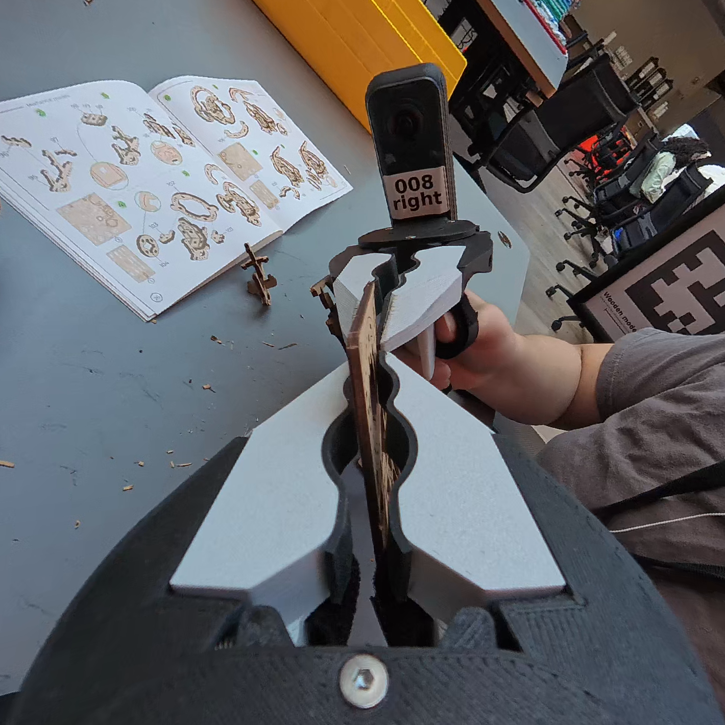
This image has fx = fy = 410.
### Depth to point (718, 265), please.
Its depth is about 0.667m.

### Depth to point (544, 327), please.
Its depth is about 2.648m.

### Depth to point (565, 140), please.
Its depth is about 2.287m.

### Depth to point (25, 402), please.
Its depth is about 0.195m.

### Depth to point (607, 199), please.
Its depth is about 3.962m.

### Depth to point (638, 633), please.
Its depth is about 0.054m.

